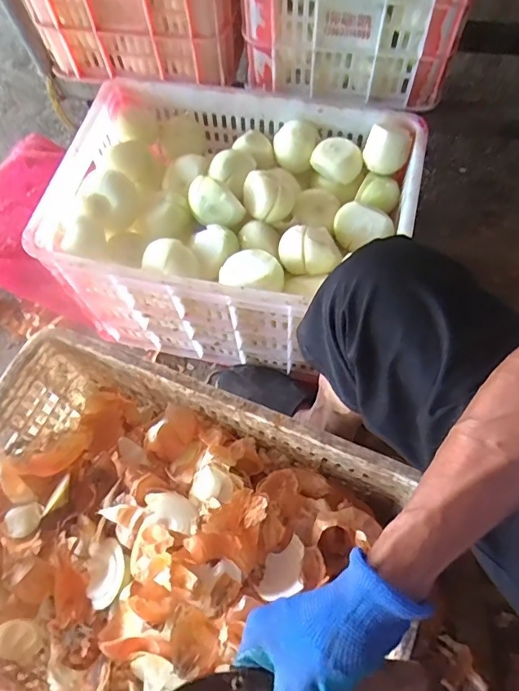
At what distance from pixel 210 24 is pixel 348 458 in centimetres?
58.7

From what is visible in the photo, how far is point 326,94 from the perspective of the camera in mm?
719

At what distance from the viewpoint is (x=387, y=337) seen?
380 millimetres

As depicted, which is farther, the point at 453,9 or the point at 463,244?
the point at 463,244

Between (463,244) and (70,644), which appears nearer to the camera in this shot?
(70,644)

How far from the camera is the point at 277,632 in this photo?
316 millimetres

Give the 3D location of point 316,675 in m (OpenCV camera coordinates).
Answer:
(0.034, 0.198, 0.290)

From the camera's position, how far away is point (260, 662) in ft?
1.054

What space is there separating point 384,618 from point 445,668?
0.459 meters

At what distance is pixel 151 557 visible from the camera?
46.5 centimetres

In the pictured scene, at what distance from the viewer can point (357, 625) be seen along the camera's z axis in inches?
11.60

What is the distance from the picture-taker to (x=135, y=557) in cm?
48.8

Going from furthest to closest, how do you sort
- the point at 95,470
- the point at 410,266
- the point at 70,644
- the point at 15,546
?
the point at 95,470 > the point at 15,546 > the point at 70,644 > the point at 410,266

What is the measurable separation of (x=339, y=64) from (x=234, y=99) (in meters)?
0.149

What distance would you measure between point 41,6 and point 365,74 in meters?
0.449

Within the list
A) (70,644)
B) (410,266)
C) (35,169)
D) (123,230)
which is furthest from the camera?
(35,169)

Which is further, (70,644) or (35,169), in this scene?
(35,169)

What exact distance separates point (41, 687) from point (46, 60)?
81.6 cm

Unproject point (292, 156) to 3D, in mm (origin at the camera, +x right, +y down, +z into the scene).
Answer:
(46, -266, 677)

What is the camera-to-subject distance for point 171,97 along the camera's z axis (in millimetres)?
678

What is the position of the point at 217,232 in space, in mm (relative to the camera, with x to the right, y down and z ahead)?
(-55, -148, 633)

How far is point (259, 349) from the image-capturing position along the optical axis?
72.7 cm

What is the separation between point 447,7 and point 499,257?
0.446m
